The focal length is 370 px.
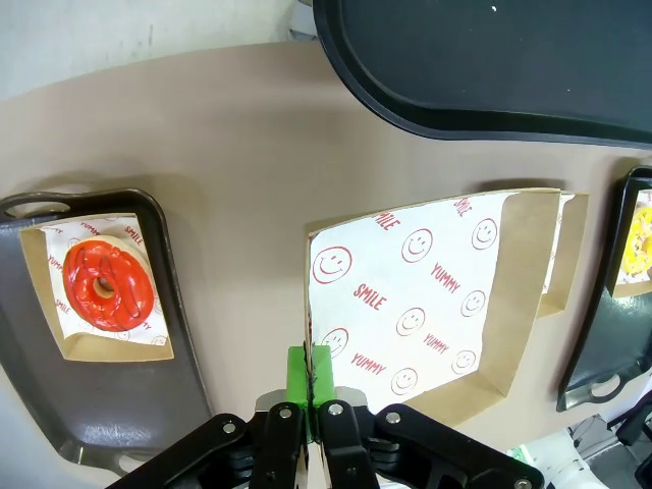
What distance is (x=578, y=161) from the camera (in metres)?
0.329

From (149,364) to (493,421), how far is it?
48.0 cm

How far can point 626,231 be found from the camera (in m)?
0.331

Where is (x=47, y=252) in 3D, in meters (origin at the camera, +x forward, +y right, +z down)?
(0.285, -0.268, 0.003)

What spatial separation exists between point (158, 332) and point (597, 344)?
0.584 meters

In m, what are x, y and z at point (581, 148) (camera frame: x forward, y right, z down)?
(0.324, 0.278, -0.110)

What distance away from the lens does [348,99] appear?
0.938ft

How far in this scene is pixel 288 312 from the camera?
0.355 meters

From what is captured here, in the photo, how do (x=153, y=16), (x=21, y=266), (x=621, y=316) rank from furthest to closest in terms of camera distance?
(x=153, y=16)
(x=621, y=316)
(x=21, y=266)

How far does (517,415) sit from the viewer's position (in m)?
0.480

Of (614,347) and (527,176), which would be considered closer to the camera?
(527,176)

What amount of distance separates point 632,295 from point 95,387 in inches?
27.73

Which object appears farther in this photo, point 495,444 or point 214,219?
point 495,444

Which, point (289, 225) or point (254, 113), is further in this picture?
point (289, 225)

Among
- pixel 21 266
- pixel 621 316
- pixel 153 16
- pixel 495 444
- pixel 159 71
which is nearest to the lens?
pixel 159 71

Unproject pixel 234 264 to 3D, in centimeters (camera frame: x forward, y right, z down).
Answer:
(32.9, -8.3, 1.4)

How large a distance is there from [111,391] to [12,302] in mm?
161

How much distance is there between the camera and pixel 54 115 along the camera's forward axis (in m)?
0.254

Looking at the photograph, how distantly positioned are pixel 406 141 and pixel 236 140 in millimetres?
144

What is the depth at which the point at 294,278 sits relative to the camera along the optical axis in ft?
1.120

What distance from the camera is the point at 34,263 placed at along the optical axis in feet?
0.881

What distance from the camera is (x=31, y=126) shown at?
252mm

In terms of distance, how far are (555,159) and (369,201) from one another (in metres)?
0.208
